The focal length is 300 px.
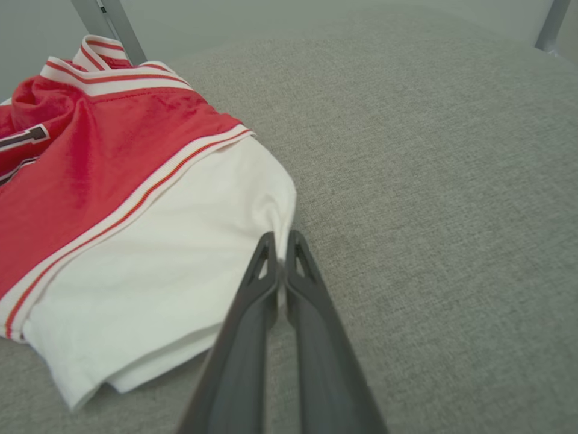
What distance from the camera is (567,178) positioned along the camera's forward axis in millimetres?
153

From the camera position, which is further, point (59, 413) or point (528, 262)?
point (528, 262)

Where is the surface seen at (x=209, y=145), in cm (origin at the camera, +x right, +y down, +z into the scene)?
(-4.7, -4.2, 17.2)

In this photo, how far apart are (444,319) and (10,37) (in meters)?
0.749

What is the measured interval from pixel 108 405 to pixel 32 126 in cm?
19.9

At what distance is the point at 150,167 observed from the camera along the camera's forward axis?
16.7 centimetres

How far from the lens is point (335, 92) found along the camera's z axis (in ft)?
0.725

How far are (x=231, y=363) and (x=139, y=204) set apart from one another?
12.0 cm

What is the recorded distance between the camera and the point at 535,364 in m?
0.107

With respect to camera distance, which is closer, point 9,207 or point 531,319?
point 531,319

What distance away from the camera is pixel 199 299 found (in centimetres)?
11.6

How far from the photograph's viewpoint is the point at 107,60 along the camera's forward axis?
234mm

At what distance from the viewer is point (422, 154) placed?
171 mm

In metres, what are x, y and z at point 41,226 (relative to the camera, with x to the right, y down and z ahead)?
(-0.131, 0.005, 0.146)

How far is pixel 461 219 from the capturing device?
0.143 metres

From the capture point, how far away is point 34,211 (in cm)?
15.0

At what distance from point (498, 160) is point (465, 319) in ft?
0.315

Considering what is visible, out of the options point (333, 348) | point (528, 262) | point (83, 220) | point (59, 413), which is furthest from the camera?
point (83, 220)

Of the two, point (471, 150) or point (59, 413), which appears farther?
point (471, 150)

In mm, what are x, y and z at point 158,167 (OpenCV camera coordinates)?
(-75, -28, 166)

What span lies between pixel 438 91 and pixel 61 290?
25.2cm

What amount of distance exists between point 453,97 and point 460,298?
0.479 feet

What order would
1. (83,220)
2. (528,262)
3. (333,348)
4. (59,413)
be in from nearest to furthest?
1. (333,348)
2. (59,413)
3. (528,262)
4. (83,220)
